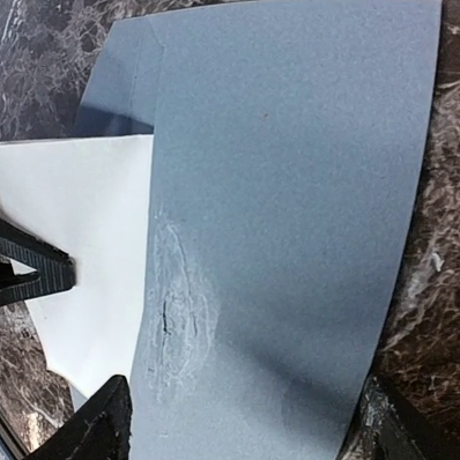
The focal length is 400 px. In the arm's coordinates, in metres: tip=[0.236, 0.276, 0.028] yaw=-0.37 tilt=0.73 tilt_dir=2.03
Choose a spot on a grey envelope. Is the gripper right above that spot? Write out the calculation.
Grey envelope: at (287, 106)
Where the gripper would land: (278, 374)
Offset right in the picture ≈ 0.002 m
Offset up in the picture ≈ 0.077 m
Picture right, in the arm's axes = (cos(yaw), sin(yaw)) = (cos(-0.37), sin(-0.37)) = (0.932, -0.362)
Picture up, in the arm's axes = (-sin(yaw), cos(yaw)) = (0.362, 0.932)
Move = offset right × picture right + offset up × picture up = 0.002 × (0.932, -0.362) + 0.077 × (0.362, 0.932) = (0.030, 0.071) m
Target = tip + move = (0.236, 0.276) + (0.030, 0.071) = (0.266, 0.347) m
Length of the move = √(0.030² + 0.071²) = 0.077 m
Lined up (within 0.02 m)? 0.077 ≥ 0.02, so no
